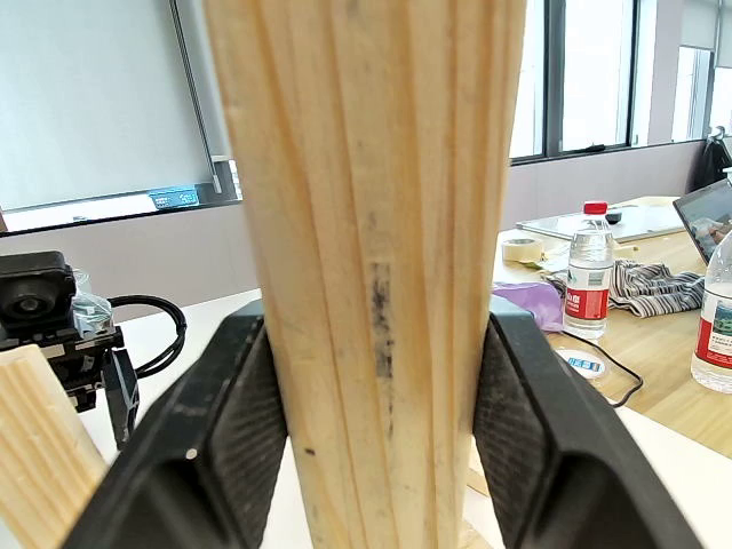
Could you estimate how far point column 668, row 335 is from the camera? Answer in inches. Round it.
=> 22 inches
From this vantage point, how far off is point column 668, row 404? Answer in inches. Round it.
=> 16 inches
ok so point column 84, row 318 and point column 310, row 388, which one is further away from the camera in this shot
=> point column 84, row 318
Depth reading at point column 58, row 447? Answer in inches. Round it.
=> 6 inches
